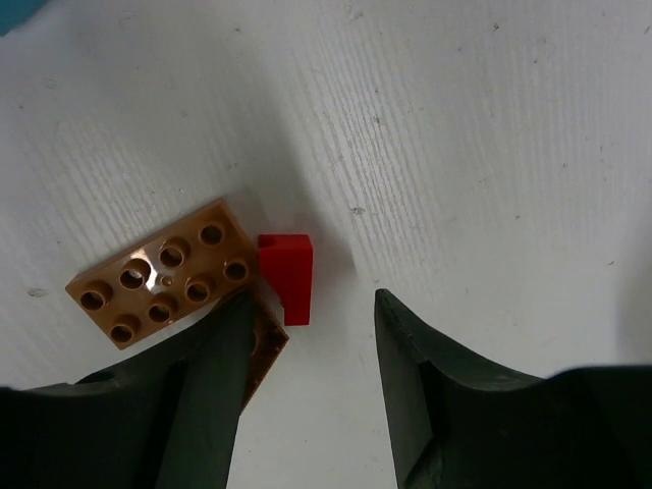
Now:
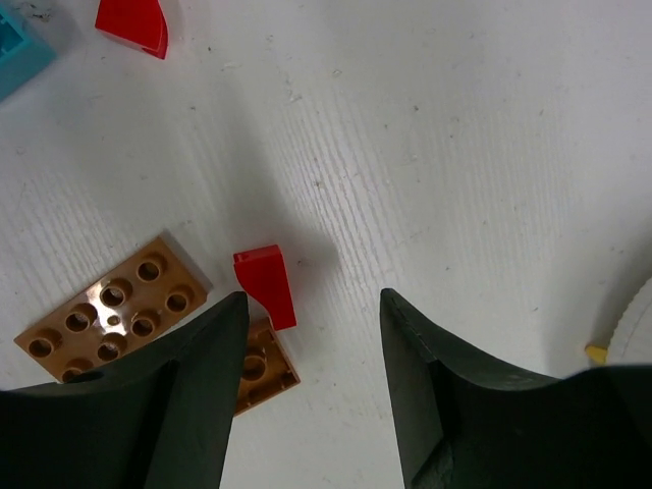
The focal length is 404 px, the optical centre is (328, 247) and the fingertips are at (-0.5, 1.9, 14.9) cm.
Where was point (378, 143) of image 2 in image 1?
[449, 70]
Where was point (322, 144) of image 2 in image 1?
[385, 72]
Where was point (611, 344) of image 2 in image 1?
out of view
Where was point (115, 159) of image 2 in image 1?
[152, 92]
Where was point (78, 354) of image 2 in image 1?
[129, 311]
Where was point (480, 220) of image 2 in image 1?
[559, 162]
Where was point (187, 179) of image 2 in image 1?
[233, 117]
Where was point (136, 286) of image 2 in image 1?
[194, 248]
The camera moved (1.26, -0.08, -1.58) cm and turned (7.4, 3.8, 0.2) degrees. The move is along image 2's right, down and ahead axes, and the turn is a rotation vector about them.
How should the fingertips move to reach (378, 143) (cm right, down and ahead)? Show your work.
Match in image 1: (449, 70)
Lens distortion: small
Corrected for the turn = (449, 70) rotated by (-7.4, -3.8, -0.2) degrees = (415, 131)
Parallax in x = 415 - 378 = 37 px
Pixels from centre = 415 - 328 = 87 px
Depth = (focal length × move right - pixels from centre × move ahead) / parallax = (404 × 1.26 - 87 × (-1.58)) / 37 = (509.04 - (-137.46)) / 37 = 646.5 / 37 = 17.5 cm
Right of the camera = (x - centre x) × depth / focal length = (378 - 328) × 17.5 / 404 = 2.2 cm
Down from the camera = (y - centre y) × depth / focal length = (143 - 247) × 17.5 / 404 = -4.5 cm
From the fingertips = (right, down, depth) - fingertips = (2.2, -4.5, 17.5) - (-0.5, 1.9, 14.9) = (2.7, -6.4, 2.6) cm
Between the fingers? no
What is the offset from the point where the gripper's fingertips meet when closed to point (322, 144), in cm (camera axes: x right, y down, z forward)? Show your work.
Match in image 1: (385, 72)
Lens distortion: small
Corrected for the turn = (385, 72) rotated by (-7.4, -3.8, -0.2) degrees = (355, 132)
Parallax in x = 355 - 322 = 33 px
Pixels from centre = 355 - 328 = 27 px
Depth = (focal length × move right - pixels from centre × move ahead) / parallax = (404 × 1.26 - 27 × (-1.58)) / 33 = (509.04 - (-42.66)) / 33 = 551.7 / 33 = 16.7 cm
Right of the camera = (x - centre x) × depth / focal length = (322 - 328) × 16.7 / 404 = -0.2 cm
Down from the camera = (y - centre y) × depth / focal length = (144 - 247) × 16.7 / 404 = -4.3 cm
From the fingertips = (right, down, depth) - fingertips = (-0.2, -4.3, 16.7) - (-0.5, 1.9, 14.9) = (0.3, -6.2, 1.8) cm
Between the fingers? no
